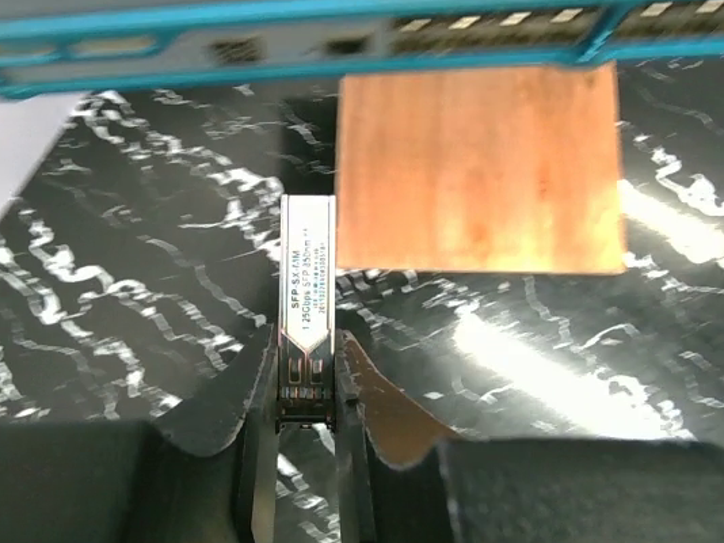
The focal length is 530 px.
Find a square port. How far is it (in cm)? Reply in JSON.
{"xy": [229, 50], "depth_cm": 16.9}
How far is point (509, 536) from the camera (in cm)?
3.1
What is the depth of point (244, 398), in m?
0.090
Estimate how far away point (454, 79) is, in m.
0.438
